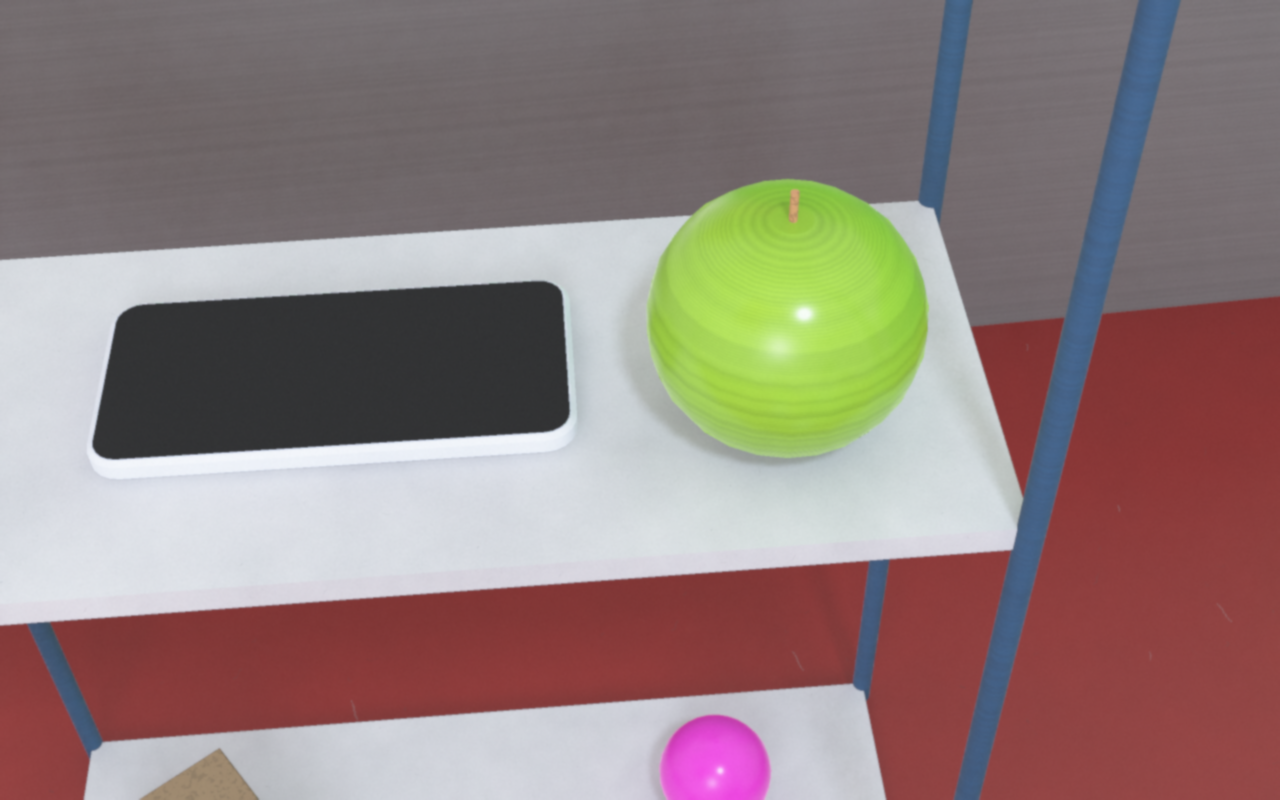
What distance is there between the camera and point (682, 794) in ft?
2.463

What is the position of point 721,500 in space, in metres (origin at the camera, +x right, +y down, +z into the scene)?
(0.025, 0.030, 0.516)

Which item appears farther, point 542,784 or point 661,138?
point 661,138

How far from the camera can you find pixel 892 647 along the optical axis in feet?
2.811

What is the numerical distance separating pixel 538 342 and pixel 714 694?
13.30 inches

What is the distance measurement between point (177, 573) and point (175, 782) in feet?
0.919

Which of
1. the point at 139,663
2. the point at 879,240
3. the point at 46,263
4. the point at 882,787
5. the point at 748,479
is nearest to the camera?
the point at 879,240

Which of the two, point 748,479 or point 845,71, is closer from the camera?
point 748,479

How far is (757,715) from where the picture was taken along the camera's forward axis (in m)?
0.819

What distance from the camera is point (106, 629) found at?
871 mm

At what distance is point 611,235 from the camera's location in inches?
23.60

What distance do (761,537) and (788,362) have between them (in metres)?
0.060

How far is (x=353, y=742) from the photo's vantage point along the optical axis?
31.97 inches

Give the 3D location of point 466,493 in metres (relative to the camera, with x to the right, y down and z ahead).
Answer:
(-0.053, 0.028, 0.519)

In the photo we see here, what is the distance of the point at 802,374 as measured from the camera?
47.5 centimetres

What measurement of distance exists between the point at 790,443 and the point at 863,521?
37 mm

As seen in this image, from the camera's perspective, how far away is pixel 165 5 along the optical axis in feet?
2.597
